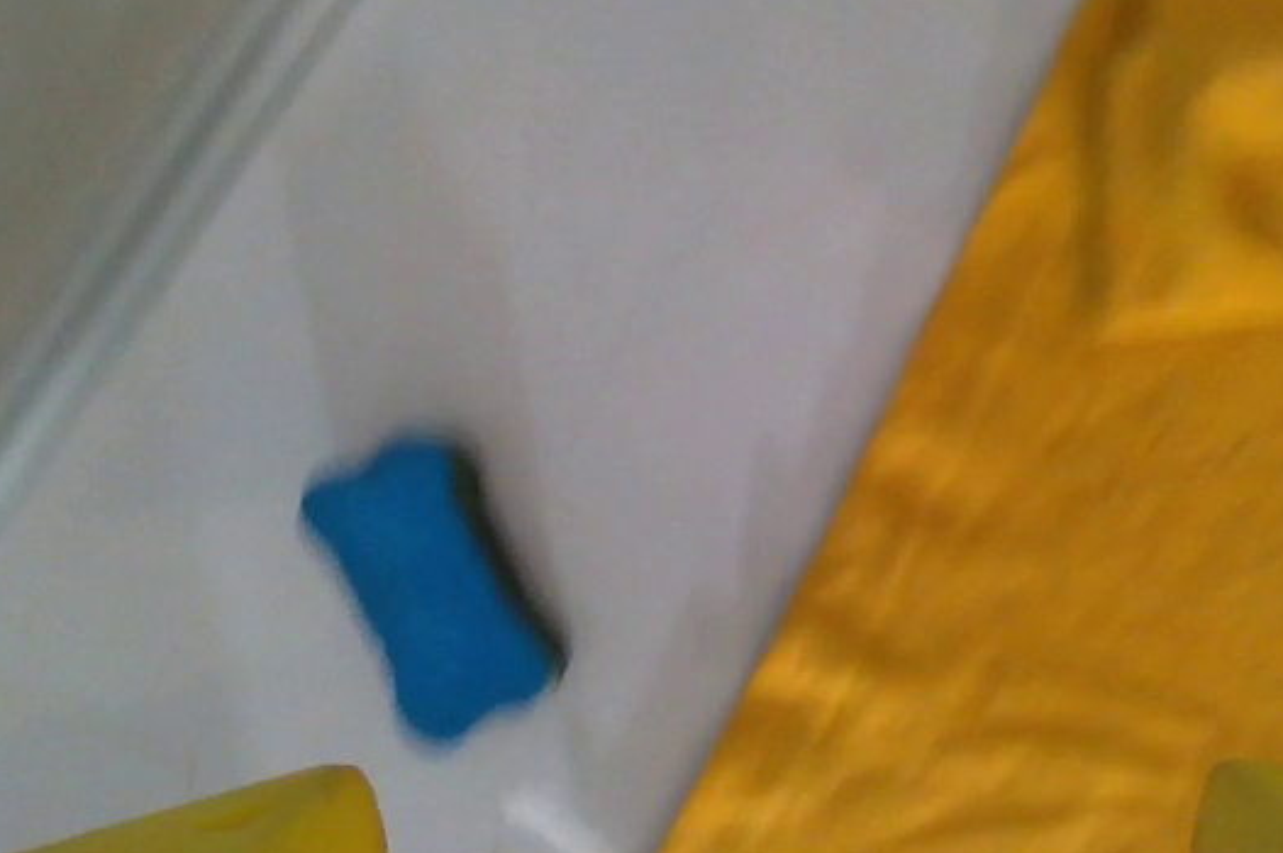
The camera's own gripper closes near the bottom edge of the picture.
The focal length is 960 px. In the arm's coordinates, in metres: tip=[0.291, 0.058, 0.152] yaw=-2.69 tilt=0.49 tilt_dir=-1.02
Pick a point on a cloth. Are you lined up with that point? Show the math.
Cloth: pixel (1198, 495)
Spot straight below the gripper: (815, 630)
Error right in the picture ≈ 0.089 m
Error up in the picture ≈ 0.030 m
Picture right, in the arm's axes = (cos(yaw), sin(yaw)) = (cos(-2.69), sin(-2.69)) = (-0.900, -0.436)
Picture up, in the arm's axes = (-sin(yaw), cos(yaw)) = (0.436, -0.900)
Move = error right · picture right + error up · picture up = 0.089 · (-0.900, -0.436) + 0.030 · (0.436, -0.900) = (-0.067, -0.066) m
Goal = tip + move = (0.291, 0.058) + (-0.067, -0.066) = (0.224, -0.008) m
Distance to move = √((-0.067)² + (-0.066)²) = 0.094 m
Lined up (within 0.02 m)? 0.094 ≥ 0.02, so no
